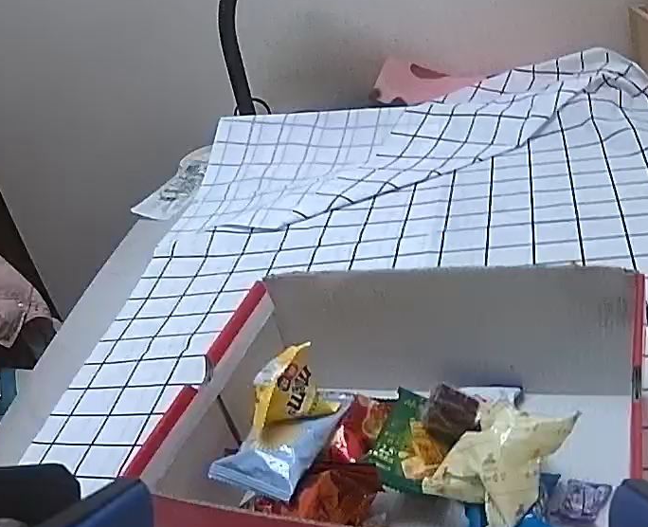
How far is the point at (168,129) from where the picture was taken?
129.2 centimeters.
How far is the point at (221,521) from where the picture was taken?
35.6 centimeters.
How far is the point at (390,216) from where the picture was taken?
82.4 centimeters.
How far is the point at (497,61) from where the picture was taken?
115.3 centimeters.
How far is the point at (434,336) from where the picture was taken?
51.7 centimeters.
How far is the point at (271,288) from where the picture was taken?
54.7 centimeters.
